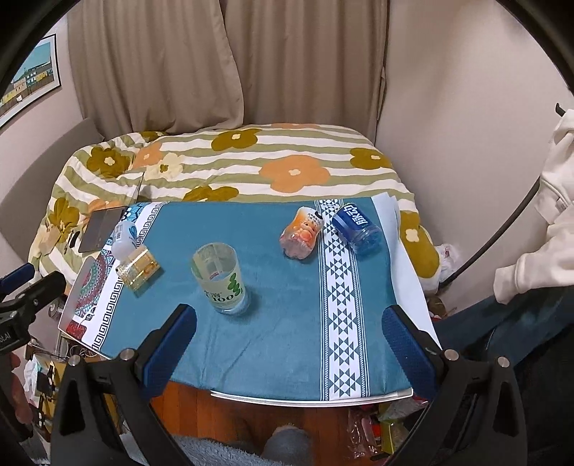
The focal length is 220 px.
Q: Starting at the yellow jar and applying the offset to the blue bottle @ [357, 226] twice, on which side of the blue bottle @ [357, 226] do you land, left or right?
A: Right
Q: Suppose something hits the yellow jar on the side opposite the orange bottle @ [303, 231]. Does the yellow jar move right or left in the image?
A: Right
